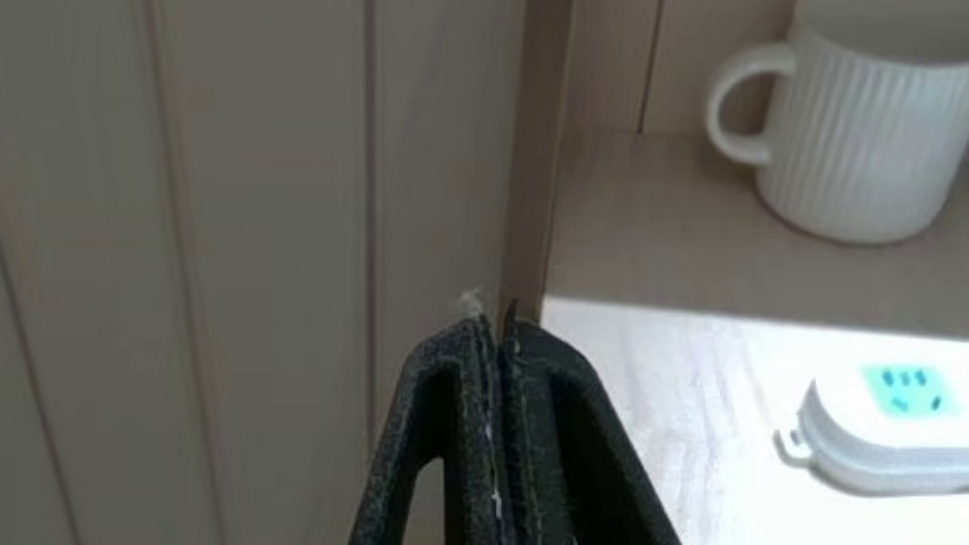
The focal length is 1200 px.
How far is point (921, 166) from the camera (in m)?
0.515
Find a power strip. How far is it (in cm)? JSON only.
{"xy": [944, 419], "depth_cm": 42.1}
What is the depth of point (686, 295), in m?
0.519
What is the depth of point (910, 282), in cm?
52.6
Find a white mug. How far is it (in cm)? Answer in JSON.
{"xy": [888, 94], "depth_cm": 49.3}
